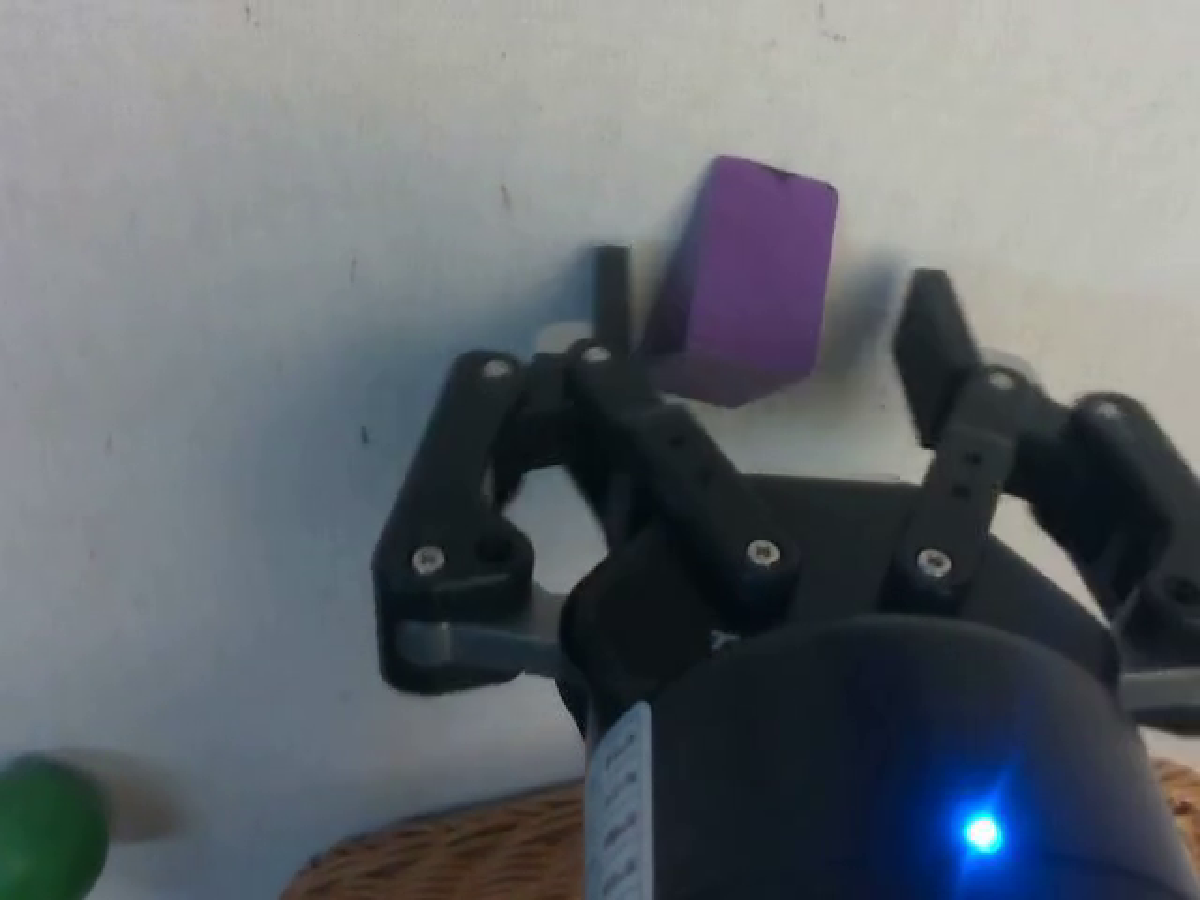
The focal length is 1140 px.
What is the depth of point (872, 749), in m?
0.106
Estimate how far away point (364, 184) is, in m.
0.230
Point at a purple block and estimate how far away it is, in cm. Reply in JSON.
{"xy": [735, 319], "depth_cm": 22.4}
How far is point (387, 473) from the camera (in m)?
0.274
